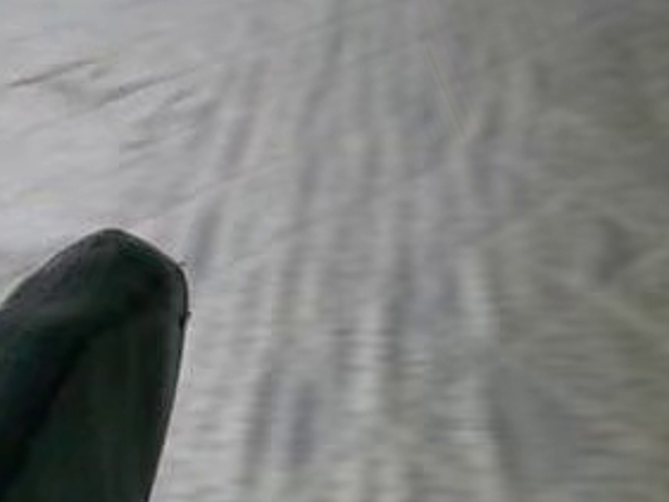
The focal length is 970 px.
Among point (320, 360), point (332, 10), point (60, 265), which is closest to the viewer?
point (60, 265)

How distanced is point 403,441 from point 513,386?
0.270 ft

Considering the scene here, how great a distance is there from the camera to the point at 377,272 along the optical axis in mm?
713

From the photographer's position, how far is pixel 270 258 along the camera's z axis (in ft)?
2.403

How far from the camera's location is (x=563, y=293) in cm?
68.3

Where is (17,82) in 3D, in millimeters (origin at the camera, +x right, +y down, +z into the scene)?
(-308, -165, 981)

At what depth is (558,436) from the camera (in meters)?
0.578

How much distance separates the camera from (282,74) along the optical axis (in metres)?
0.966

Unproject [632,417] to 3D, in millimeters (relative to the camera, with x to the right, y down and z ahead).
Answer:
(183, 103, 587)

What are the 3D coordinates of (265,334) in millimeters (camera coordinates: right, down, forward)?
(-46, 56, 665)

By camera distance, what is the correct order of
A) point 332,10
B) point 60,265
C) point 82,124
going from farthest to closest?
point 332,10, point 82,124, point 60,265

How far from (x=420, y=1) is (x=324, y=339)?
559 millimetres

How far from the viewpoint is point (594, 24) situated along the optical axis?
3.366ft

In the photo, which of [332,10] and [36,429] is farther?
[332,10]

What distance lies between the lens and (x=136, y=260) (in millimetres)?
94

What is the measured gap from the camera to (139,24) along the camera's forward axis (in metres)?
1.076

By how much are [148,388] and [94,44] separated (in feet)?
3.293

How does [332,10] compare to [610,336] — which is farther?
[332,10]

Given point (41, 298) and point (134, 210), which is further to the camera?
point (134, 210)

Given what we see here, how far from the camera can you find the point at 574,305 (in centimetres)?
67.3

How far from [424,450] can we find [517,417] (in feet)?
0.207

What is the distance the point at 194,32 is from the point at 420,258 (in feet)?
1.503

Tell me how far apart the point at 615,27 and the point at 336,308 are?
0.528 m
